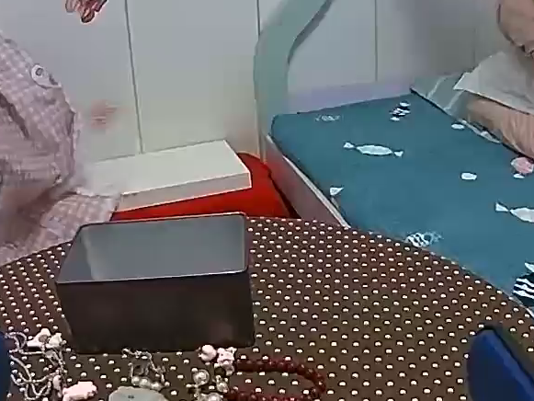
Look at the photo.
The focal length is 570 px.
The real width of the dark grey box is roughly 141mm.
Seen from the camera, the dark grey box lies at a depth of 390mm.
